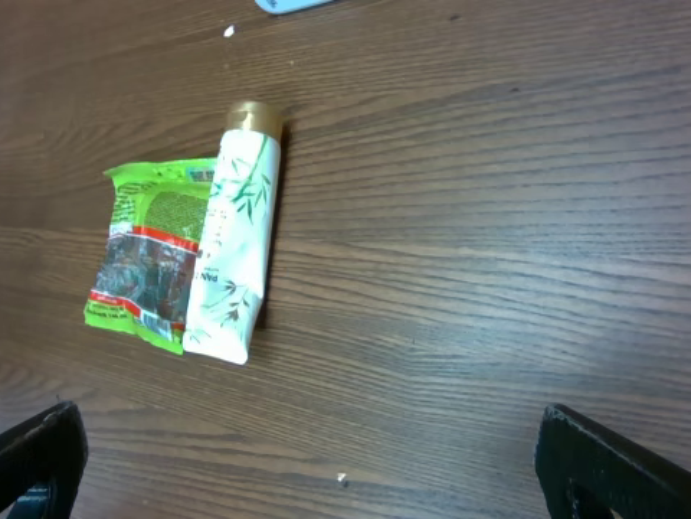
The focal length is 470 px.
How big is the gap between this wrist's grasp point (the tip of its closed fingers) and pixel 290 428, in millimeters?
287

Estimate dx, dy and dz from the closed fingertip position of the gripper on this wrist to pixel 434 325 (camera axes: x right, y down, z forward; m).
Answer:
(0.069, 0.011, 0.238)

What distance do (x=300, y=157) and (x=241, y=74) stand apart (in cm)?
11.8

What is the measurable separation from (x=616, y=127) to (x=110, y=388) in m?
0.475

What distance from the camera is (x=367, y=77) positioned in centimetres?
38.6

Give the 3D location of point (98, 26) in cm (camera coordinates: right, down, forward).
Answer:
(-30.3, -28.6, 54.4)

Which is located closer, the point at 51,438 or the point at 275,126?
the point at 51,438

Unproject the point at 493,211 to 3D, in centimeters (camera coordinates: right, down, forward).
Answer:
(10.1, -3.3, 33.0)

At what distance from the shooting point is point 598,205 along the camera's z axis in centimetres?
30.6

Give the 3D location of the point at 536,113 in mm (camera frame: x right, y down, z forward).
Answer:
(130, -100, 329)

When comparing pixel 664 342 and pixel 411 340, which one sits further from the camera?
pixel 411 340

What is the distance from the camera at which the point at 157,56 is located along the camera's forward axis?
49.2cm

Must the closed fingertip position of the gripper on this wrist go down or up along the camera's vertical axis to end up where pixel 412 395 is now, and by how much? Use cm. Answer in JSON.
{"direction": "down", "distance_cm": 6.0}

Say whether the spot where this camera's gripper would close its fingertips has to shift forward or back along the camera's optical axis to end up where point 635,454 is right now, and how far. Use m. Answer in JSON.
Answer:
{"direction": "back", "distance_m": 0.021}

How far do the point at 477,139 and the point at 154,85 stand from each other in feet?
1.142

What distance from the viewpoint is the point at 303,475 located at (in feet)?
1.153

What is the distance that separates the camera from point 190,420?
399 mm

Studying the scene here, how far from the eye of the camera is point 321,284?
0.371 metres

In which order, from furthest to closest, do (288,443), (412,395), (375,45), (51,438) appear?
1. (375,45)
2. (288,443)
3. (412,395)
4. (51,438)

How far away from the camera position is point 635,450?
7.5 cm

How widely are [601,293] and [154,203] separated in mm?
355

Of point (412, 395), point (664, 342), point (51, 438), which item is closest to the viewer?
point (51, 438)

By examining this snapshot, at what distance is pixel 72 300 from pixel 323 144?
32.5cm

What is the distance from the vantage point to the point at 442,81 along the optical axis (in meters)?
0.360

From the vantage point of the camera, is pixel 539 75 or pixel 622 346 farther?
pixel 539 75

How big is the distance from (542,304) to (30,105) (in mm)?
644

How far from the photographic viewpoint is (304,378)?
36.4 centimetres
